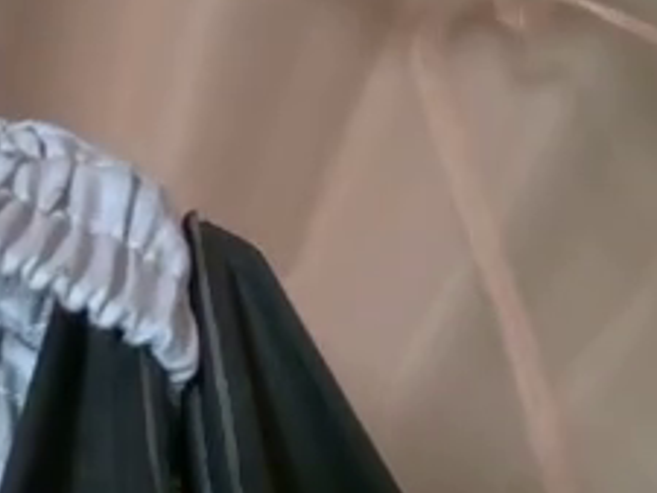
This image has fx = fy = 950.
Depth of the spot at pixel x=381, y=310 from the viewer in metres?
0.647 metres.
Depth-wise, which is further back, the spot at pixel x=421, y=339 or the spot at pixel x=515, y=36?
The spot at pixel x=421, y=339.
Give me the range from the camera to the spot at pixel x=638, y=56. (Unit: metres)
0.523 metres.
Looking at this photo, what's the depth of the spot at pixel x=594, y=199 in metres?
0.564 metres.
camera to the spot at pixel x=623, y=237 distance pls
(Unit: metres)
0.571 metres.
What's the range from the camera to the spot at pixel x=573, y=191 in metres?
0.563 metres.
